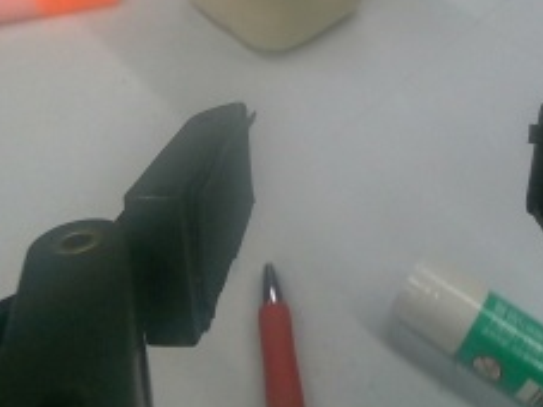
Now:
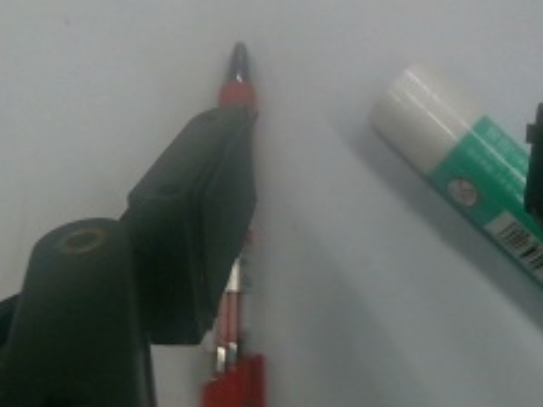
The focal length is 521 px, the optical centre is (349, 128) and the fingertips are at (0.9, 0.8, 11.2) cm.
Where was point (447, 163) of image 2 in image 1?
[468, 342]
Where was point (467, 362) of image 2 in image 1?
out of view
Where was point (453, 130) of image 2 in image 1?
[467, 312]
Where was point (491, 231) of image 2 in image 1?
[521, 398]
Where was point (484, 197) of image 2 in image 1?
[507, 369]
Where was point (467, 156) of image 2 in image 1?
[483, 335]
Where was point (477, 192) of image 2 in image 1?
[499, 366]
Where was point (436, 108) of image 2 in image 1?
[450, 296]
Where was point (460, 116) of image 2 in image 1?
[472, 299]
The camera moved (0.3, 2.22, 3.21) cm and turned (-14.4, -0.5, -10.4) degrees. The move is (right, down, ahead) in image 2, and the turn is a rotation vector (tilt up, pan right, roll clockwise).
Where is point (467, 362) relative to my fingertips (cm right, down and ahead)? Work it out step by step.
Match in image 1: out of view, so can't triangulate
Depth ~ 14.7 cm
Right of the camera = (x - centre x) * depth / focal length = (467 - 349) * 14.7 / 521 = 3.3 cm
Down from the camera = (y - centre y) * depth / focal length = (362 - 128) * 14.7 / 521 = 6.6 cm
Offset = (right, down, depth) - fingertips = (3.3, 6.6, 14.7) - (0.9, 0.8, 11.2) = (2.4, 5.8, 3.5) cm
Is that point where the fingertips would close? no
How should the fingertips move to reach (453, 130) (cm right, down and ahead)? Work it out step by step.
Match in image 1: (467, 312)
Lens distortion: small
Corrected for the turn = (467, 312) rotated by (14.4, 0.5, 10.4) degrees = (443, 192)
Disparity in y = 192 - 130 = 62 px
Pixels from centre = 192 - 128 = 64 px
Depth = (focal length * move down - pixels from centre * move ahead) / disparity = (521 * 2.22 - 64 * 3.21) / 62 = (1156.62 - 205.44) / 62 = 951.18 / 62 = 15.3 cm
Right of the camera = (x - centre x) * depth / focal length = (453 - 349) * 15.3 / 521 = 3.1 cm
Down from the camera = (y - centre y) * depth / focal length = (130 - 128) * 15.3 / 521 = 0.1 cm
Offset = (right, down, depth) - fingertips = (3.1, 0.1, 15.3) - (0.9, 0.8, 11.2) = (2.2, -0.7, 4.1) cm
Is that point where the fingertips would close? no
